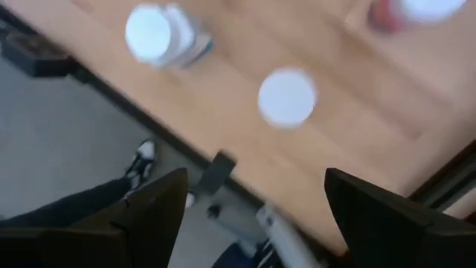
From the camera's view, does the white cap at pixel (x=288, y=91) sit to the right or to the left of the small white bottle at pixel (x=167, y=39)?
right

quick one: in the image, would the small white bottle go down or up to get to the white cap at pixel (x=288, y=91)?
down

